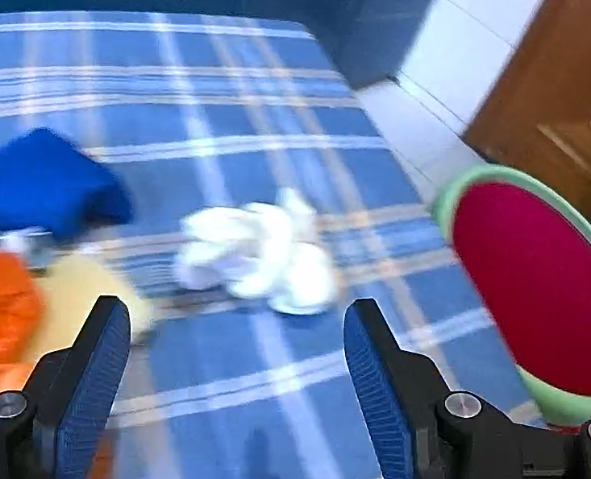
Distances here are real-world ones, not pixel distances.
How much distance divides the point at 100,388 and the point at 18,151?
18.2 cm

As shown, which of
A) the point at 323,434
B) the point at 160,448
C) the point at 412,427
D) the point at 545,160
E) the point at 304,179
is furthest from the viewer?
the point at 545,160

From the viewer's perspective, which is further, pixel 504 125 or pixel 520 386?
pixel 504 125

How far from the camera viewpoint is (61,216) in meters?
0.212

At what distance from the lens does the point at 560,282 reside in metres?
0.470

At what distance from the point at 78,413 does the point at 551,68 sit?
139.3 centimetres

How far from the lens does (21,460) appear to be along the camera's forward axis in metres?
0.065

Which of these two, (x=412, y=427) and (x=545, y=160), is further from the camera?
(x=545, y=160)

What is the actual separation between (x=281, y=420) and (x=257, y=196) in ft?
0.442

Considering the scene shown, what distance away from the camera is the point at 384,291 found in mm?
280

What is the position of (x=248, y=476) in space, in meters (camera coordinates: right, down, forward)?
(-0.017, 0.101, 0.194)

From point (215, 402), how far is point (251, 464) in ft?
0.106

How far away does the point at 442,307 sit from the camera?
0.286 meters

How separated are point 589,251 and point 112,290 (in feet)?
1.471

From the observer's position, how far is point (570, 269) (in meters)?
0.460

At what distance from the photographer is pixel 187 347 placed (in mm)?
222

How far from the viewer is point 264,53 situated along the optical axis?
15.68 inches

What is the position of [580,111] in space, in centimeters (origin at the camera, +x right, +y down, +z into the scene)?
(78.4, -31.8, 115.8)

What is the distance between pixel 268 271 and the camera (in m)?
0.227

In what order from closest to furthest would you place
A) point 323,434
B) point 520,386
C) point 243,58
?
point 323,434 → point 520,386 → point 243,58

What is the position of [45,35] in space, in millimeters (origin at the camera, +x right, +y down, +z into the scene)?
(-190, -153, 321)

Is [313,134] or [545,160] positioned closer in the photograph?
[313,134]

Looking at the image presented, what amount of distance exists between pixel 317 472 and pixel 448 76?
4.708 ft
